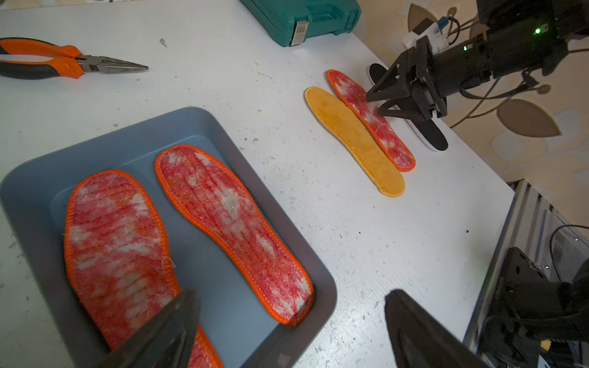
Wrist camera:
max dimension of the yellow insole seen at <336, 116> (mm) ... 238
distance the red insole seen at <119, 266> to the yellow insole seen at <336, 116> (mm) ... 345
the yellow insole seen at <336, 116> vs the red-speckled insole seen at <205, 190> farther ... yellow insole
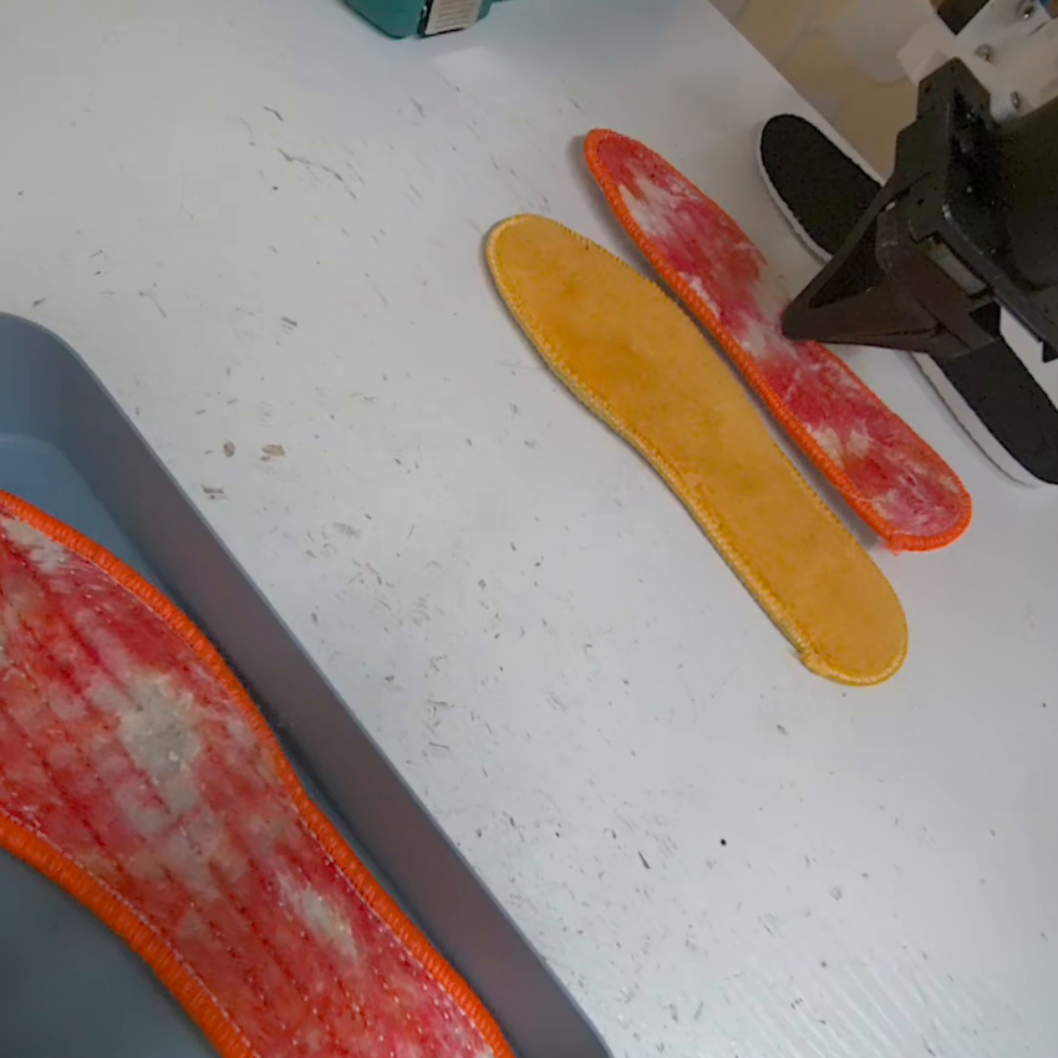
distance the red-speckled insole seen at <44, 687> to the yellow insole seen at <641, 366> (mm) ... 250
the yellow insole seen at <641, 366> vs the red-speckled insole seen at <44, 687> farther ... yellow insole
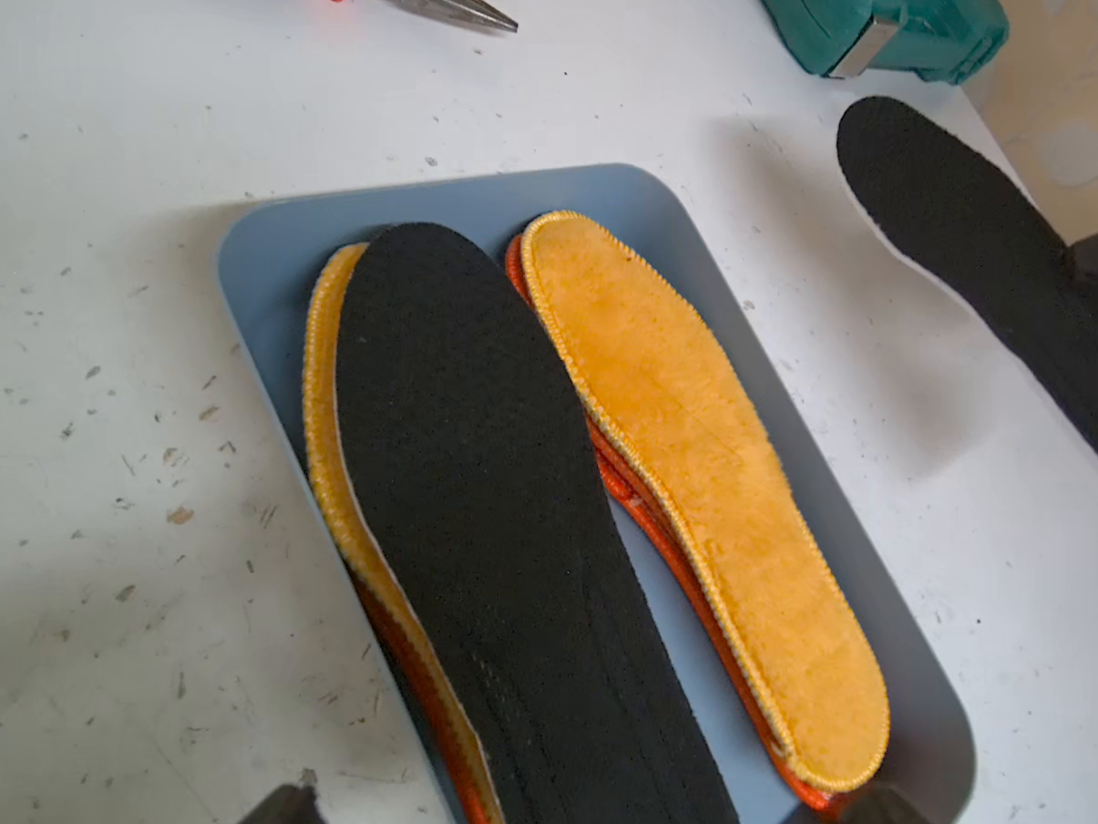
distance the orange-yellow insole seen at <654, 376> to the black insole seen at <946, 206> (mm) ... 188
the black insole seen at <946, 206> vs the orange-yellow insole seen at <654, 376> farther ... black insole
